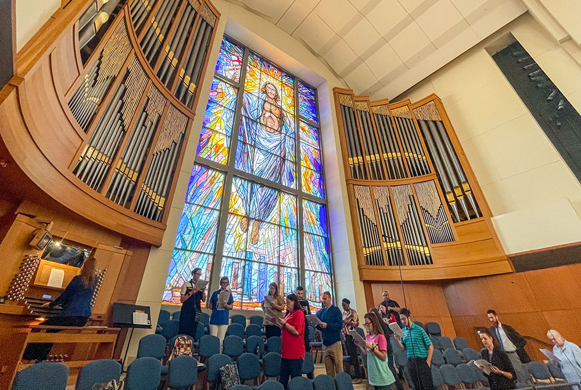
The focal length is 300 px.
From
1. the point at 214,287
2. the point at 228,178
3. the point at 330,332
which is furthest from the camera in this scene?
the point at 228,178

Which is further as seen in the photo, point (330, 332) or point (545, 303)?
point (545, 303)

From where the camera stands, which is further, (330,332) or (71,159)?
(330,332)

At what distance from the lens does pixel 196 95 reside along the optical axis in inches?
227

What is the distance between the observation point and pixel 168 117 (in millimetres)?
4988

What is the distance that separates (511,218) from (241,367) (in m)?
5.99

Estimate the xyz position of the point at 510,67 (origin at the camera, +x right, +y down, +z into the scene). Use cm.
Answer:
(581, -336, 789)

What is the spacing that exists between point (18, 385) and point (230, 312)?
334 centimetres

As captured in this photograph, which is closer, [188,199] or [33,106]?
[33,106]

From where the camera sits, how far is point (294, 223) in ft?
22.6

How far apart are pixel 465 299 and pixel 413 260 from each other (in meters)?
1.25

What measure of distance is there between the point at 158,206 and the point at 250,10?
7173mm

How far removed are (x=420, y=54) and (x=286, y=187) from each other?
628 cm

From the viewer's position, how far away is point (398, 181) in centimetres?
767

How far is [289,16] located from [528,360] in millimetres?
9893

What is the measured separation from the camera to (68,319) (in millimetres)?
2646

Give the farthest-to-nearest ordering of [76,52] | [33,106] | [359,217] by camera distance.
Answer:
[359,217] → [76,52] → [33,106]

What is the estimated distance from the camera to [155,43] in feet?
16.5

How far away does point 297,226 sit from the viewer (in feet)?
22.6

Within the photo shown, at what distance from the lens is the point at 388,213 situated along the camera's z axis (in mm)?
7340

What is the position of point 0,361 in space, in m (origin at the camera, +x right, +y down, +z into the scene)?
(-2.01, 1.15, 2.07)

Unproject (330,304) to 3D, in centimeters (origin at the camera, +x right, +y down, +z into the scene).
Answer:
(54, 148, 403)

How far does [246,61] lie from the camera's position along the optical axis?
819 centimetres
